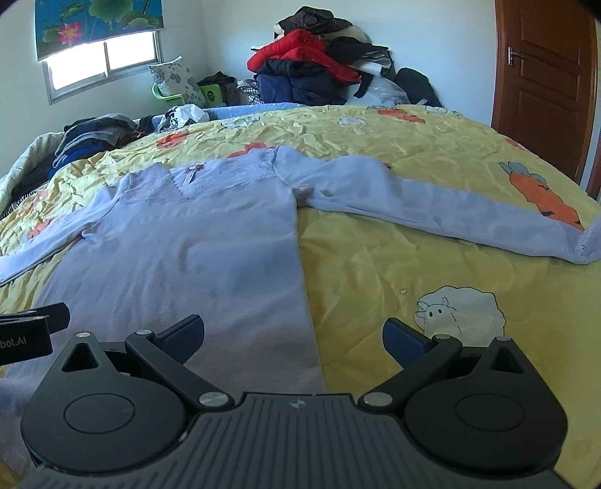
Answer this for the image: point <95, 291> closer to the camera than point <199, 64>?
[1] Yes [2] No
-> 1
Give me the range from the camera to point <456, 372>.
[1] 4.4 cm [2] 7.5 cm
-> 2
From the camera, how far is point <357, 459>?
[1] 3.9 cm [2] 8.3 cm
-> 1
Depth of point <194, 67> minus depth of point <238, 318>?
[1] 361.5 cm [2] 206.6 cm
-> 2
camera to point <308, 475> distance pls
[1] 7.6 cm [2] 16.2 cm [3] 3.6 cm
-> 3
